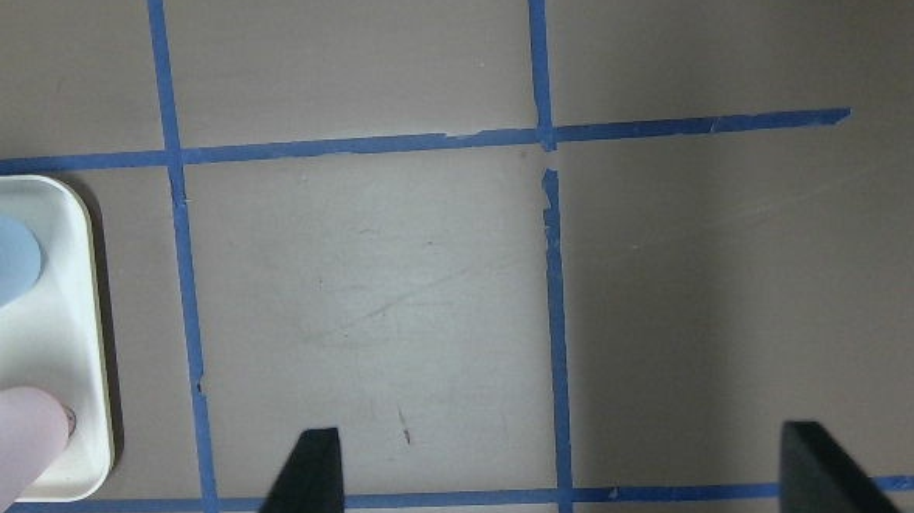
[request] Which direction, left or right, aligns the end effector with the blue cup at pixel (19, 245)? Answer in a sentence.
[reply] To grasp the blue cup at pixel (19, 245), the jaws have to slide left.
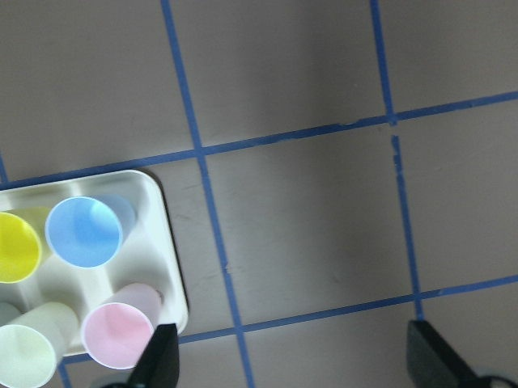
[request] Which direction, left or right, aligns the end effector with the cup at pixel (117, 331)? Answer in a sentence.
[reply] To grasp the cup at pixel (117, 331), the jaws have to slide left.
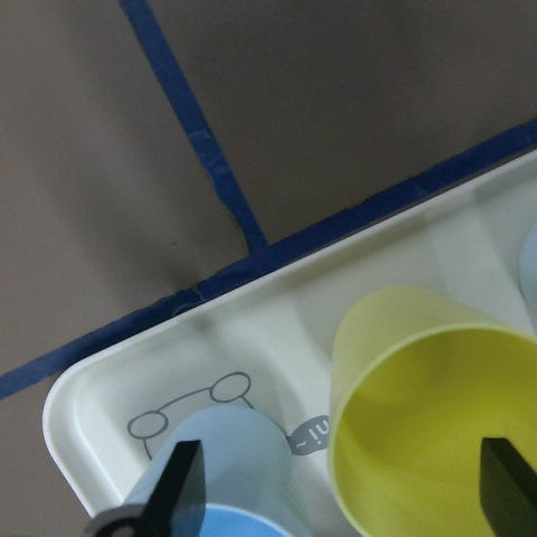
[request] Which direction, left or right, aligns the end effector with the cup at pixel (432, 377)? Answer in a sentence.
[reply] To grasp the cup at pixel (432, 377), the jaws have to slide right.
